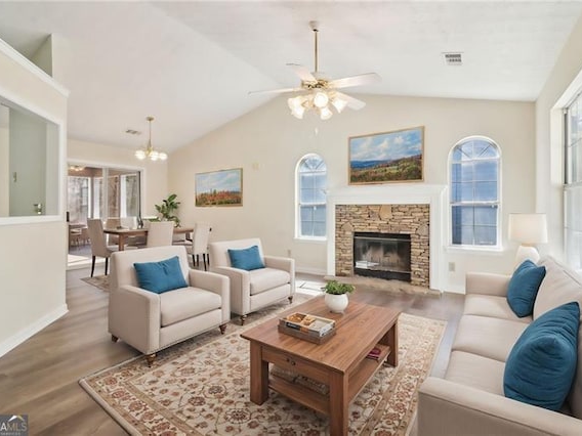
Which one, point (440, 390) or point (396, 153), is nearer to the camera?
point (440, 390)

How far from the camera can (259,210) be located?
6.73 m

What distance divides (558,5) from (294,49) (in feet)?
8.55

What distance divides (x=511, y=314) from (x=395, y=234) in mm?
2718

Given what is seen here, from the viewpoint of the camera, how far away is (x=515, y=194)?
14.0 ft

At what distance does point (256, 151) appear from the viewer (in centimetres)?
671

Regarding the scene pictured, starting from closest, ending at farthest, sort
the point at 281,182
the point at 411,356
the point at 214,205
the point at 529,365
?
the point at 529,365 < the point at 411,356 < the point at 281,182 < the point at 214,205

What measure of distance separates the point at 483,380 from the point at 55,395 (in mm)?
2646

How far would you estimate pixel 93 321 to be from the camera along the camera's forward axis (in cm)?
345

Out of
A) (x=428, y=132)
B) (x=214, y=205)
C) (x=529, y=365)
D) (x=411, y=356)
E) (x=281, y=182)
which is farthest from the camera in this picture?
(x=214, y=205)

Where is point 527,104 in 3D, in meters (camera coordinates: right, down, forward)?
(3.16, -1.52, 4.13)

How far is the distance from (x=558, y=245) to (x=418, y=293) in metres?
1.83

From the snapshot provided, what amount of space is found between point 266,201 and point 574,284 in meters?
5.30

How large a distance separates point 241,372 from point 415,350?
155cm

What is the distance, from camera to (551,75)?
3190 millimetres

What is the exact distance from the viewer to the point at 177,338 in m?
2.68

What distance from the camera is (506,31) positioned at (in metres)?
2.59

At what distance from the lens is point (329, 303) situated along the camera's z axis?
2.51 metres

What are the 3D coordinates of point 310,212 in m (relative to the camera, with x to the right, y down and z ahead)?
(0.40, -0.11, 6.15)

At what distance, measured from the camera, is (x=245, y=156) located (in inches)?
272

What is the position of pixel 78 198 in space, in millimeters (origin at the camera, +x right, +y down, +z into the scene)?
(-6588, -619, 9593)

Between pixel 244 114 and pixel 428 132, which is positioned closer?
pixel 428 132

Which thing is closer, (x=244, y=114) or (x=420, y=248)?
(x=420, y=248)
